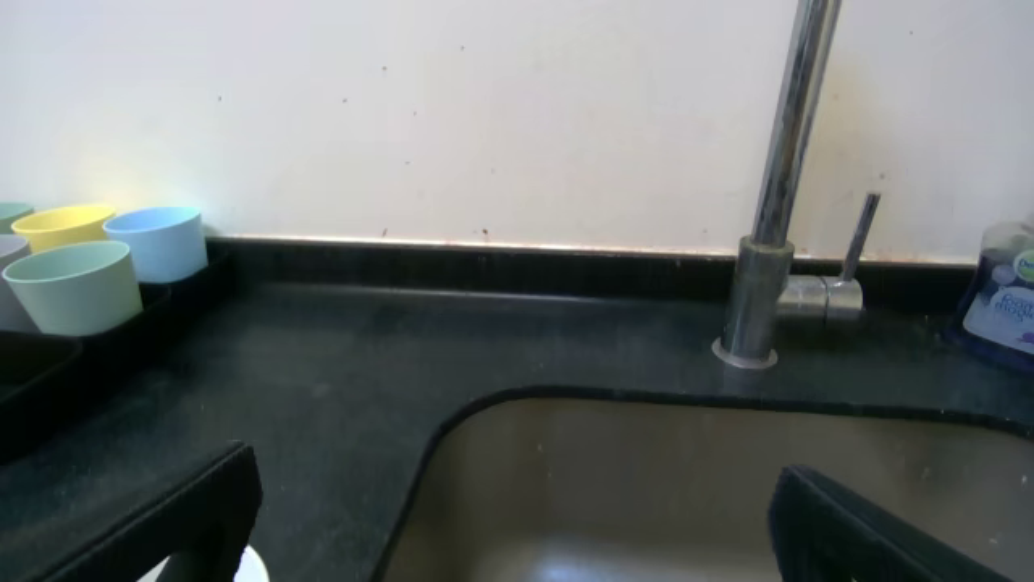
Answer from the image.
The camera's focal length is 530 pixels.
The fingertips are 164 mm off the counter.
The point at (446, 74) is 196 mm above the counter.
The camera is 240 mm above the counter.
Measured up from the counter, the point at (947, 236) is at 63 mm.
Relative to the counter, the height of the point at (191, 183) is 100 mm.
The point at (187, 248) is 61 mm above the counter.
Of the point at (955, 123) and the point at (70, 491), the point at (955, 123) is higher.
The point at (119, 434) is 0 mm above the counter.
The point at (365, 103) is 174 mm above the counter.
